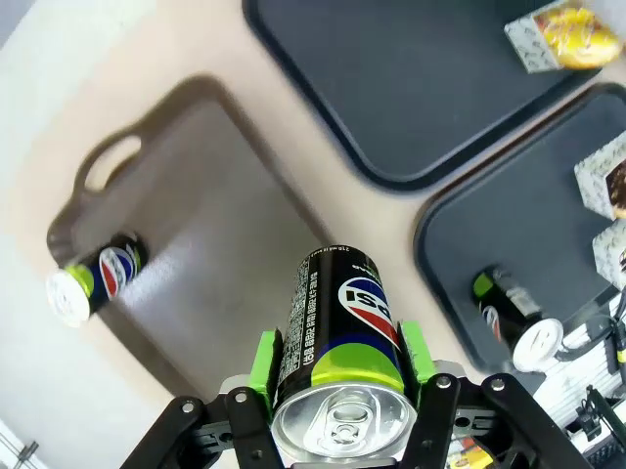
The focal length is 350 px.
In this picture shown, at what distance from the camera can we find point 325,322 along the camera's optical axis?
0.454 ft

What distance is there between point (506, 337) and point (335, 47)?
0.296 meters

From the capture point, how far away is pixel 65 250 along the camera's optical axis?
0.350 meters

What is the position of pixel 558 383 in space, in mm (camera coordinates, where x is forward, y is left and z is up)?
(608, -548, -321)

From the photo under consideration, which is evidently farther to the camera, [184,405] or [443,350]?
[443,350]

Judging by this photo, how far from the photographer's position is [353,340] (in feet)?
0.410

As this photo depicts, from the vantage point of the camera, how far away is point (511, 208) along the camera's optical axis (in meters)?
0.326

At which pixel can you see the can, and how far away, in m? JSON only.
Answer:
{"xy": [339, 323], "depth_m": 0.135}

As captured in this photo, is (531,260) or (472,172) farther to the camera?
(531,260)

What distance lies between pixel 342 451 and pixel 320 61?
291 millimetres

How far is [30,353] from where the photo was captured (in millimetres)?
438

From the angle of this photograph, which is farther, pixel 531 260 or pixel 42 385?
pixel 42 385

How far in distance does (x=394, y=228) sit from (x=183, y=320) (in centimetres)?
25.6

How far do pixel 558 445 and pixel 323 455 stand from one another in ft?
0.275

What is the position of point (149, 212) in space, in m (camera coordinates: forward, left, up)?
(0.339, 0.169, 0.028)

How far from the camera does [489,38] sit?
0.267 metres

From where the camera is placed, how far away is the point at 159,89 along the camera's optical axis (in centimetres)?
29.9

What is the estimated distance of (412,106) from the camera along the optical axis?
29.6cm
